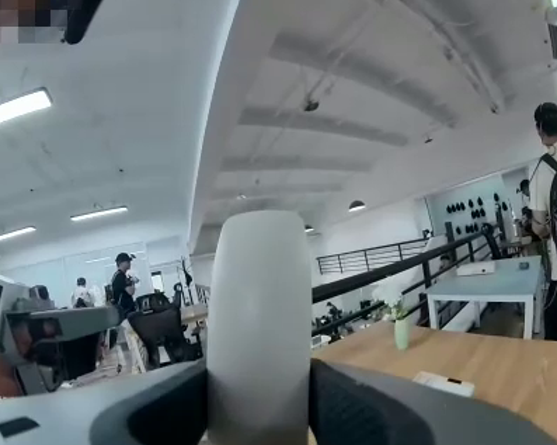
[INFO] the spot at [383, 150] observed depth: 6.173 m
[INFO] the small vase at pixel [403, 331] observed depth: 0.706 m
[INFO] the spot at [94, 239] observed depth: 4.278 m
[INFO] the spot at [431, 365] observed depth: 0.534 m
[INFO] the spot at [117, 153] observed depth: 3.312 m
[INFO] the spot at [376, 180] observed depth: 6.834 m
